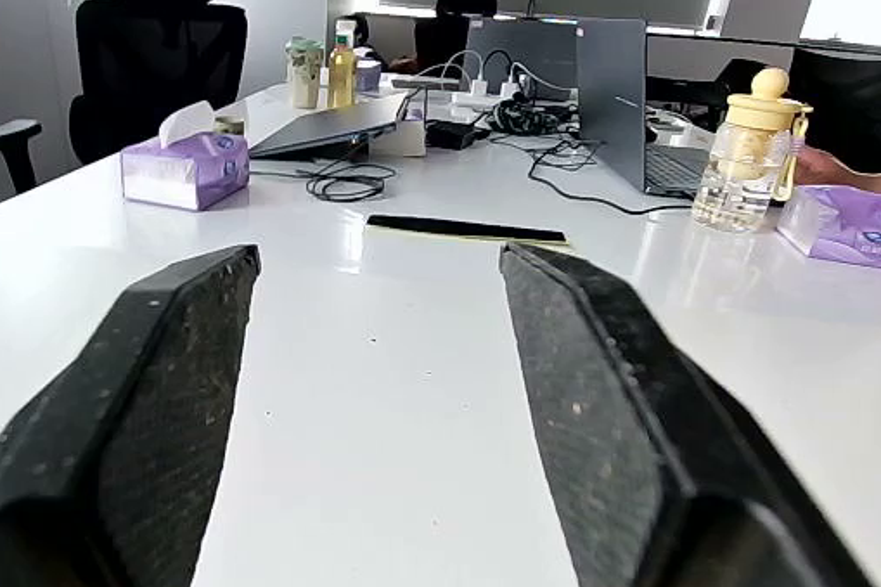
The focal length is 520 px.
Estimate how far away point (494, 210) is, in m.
0.644
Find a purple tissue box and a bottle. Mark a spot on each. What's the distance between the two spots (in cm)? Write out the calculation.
Purple tissue box: pixel (187, 174), depth ≈ 57.0 cm
Bottle: pixel (753, 154), depth ≈ 59.4 cm
Offset in the image plane ≈ 63.1 cm
Depth offset = 59.4 − 57.0 = 2.4 cm
Straight-line distance = √(offset in the image plane² + depth offset²) = √(63.1² + 2.4²) = 63.1 cm
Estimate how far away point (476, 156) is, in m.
0.881
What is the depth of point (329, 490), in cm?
25.5
